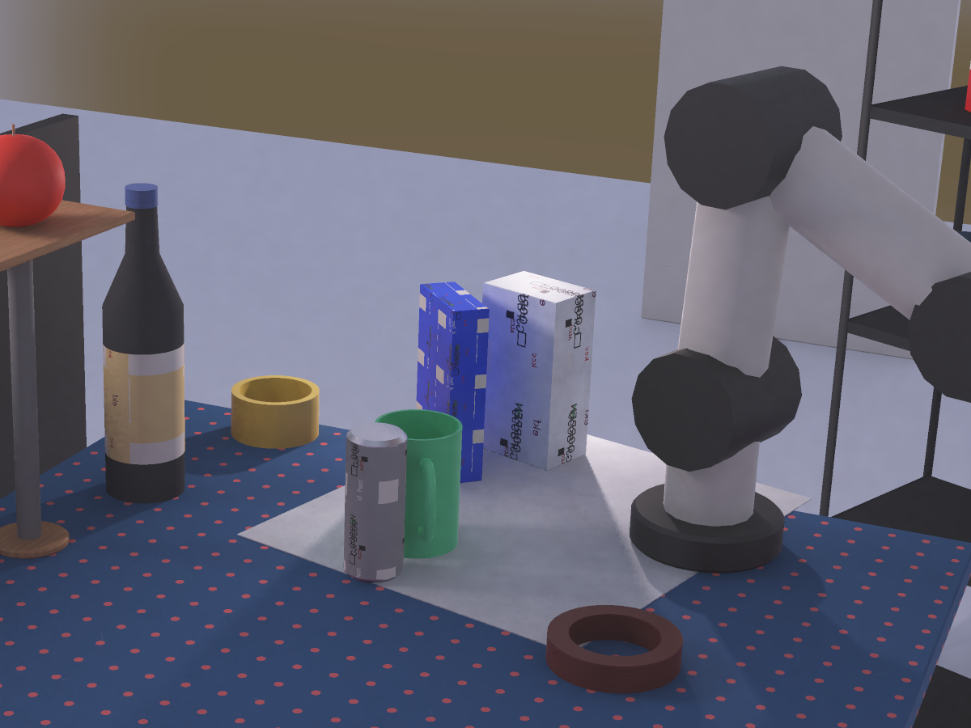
What depth does the camera see the surface at column 355, row 438 at? Reply in plain English.
It's 172 centimeters away.
What depth does the camera see the box at pixel column 455, row 365 at? Reply in plain English.
It's 194 centimeters away.
What depth does the camera see the surface at column 368, row 448 at? Reply in plain English.
It's 171 centimeters away.
What depth does the camera see the mug at pixel column 430, row 480 at? Reply in plain English.
It's 175 centimeters away.
